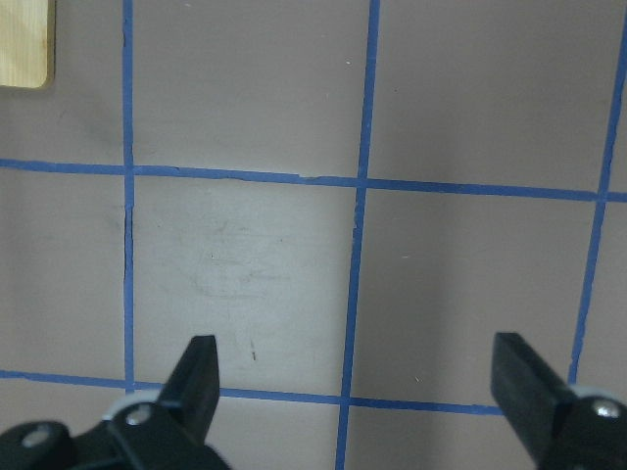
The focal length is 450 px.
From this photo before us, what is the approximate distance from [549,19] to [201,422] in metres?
0.48

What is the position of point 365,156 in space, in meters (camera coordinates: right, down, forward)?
(0.050, -0.081, 0.456)

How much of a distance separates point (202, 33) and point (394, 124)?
209mm

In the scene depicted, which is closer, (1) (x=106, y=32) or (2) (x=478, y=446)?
(1) (x=106, y=32)

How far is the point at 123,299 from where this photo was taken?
0.48 meters

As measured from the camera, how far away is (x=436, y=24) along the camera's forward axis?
43.9 centimetres

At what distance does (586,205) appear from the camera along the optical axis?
1.493ft

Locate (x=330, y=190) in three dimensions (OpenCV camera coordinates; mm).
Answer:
(15, -47, 462)

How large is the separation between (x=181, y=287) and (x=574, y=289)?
1.336 feet

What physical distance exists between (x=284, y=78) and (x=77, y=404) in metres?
0.42

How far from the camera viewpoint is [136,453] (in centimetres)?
8.4

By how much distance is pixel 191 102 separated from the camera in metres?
0.46

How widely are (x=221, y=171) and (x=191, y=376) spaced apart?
36.9 centimetres

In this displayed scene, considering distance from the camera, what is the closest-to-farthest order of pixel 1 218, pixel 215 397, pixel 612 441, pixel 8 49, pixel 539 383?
pixel 612 441 → pixel 539 383 → pixel 215 397 → pixel 8 49 → pixel 1 218

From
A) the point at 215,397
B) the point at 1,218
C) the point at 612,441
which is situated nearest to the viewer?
the point at 612,441

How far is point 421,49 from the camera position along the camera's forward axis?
0.44 meters

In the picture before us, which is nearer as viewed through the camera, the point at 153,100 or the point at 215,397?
the point at 215,397

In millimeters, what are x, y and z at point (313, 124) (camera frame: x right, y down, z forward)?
(-3, -112, 454)

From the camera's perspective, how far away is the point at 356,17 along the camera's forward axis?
1.444 feet

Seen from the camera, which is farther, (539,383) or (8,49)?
(8,49)

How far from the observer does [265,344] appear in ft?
1.59

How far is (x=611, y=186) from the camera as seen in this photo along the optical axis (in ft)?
1.48

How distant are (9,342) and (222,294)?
0.797ft
